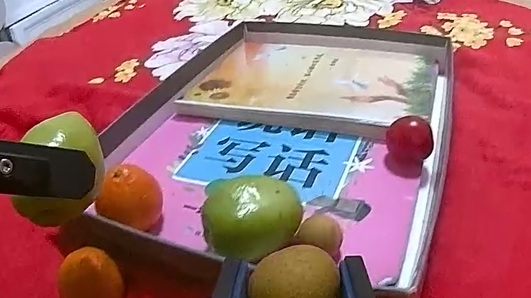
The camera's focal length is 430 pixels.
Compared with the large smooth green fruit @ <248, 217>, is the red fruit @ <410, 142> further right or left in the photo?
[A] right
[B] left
[A]
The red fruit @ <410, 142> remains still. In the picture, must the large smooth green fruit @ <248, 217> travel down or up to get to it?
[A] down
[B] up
[B]
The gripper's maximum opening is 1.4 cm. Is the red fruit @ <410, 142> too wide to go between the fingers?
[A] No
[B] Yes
[B]
